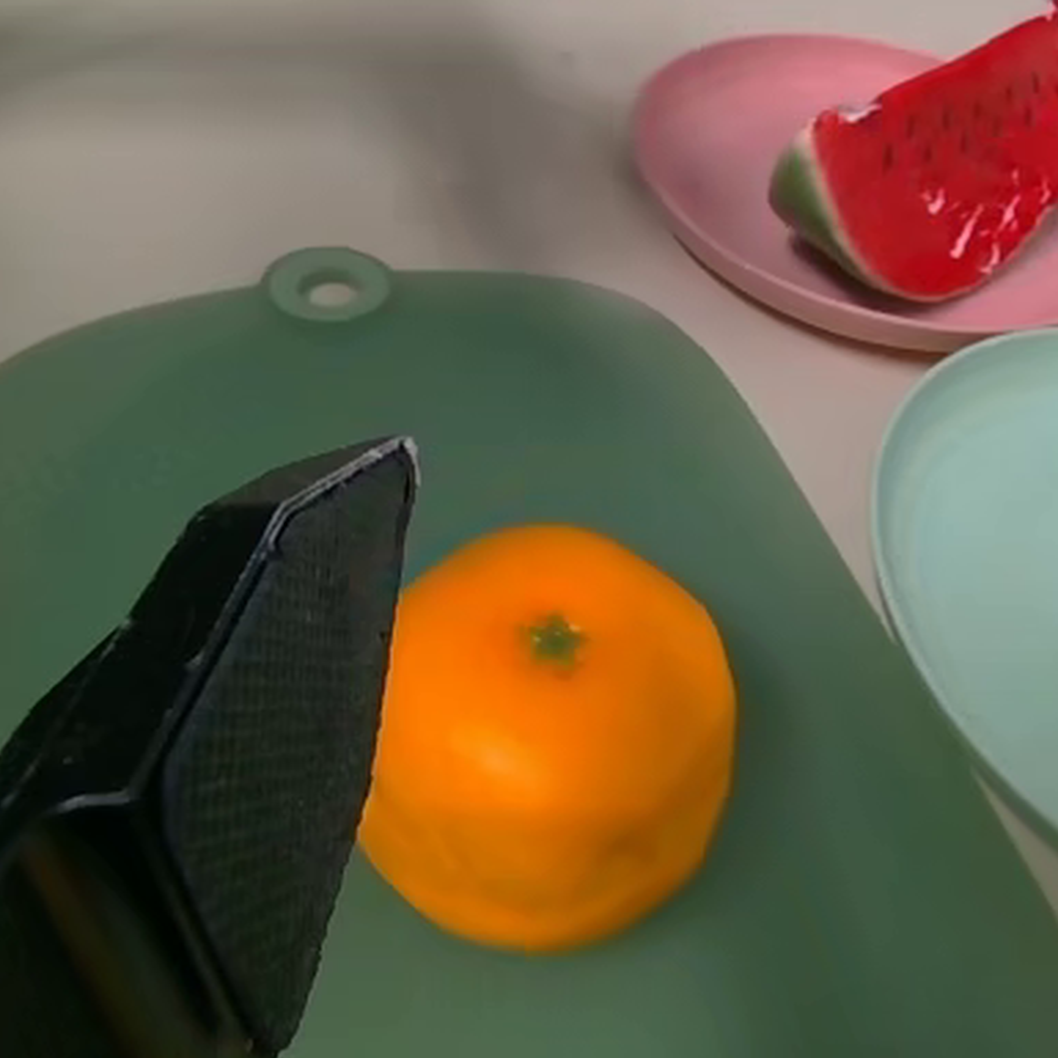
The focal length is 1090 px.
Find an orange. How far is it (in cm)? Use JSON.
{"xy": [550, 732], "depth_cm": 17.3}
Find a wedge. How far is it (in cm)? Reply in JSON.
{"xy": [952, 158], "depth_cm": 37.6}
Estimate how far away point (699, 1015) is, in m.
0.20
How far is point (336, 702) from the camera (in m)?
0.08
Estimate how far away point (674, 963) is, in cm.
20.6
